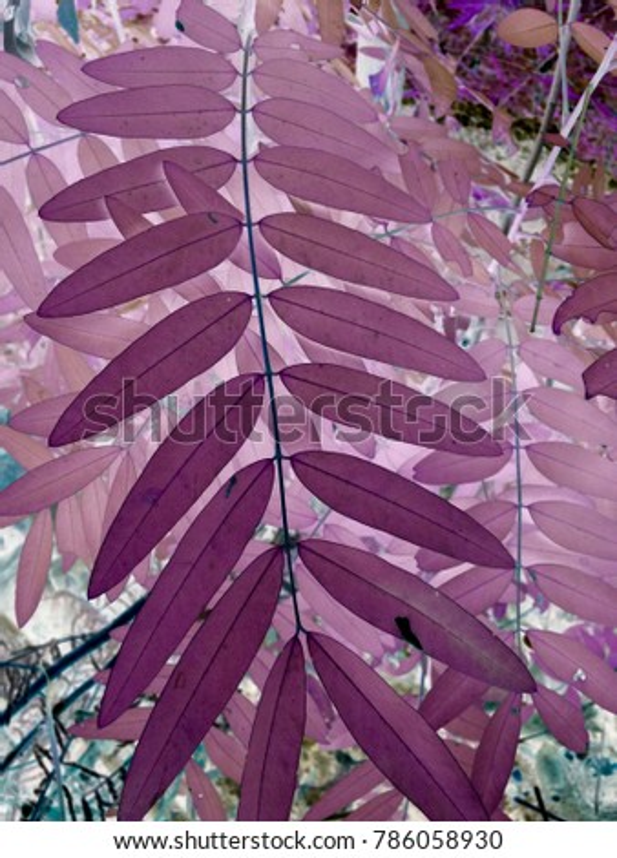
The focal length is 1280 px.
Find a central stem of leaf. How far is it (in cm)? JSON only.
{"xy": [263, 329], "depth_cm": 35.5}
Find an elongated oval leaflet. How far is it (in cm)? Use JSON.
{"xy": [203, 683], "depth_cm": 31.7}
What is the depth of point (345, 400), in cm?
35.6
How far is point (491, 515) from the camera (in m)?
0.470
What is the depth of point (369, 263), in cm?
36.5
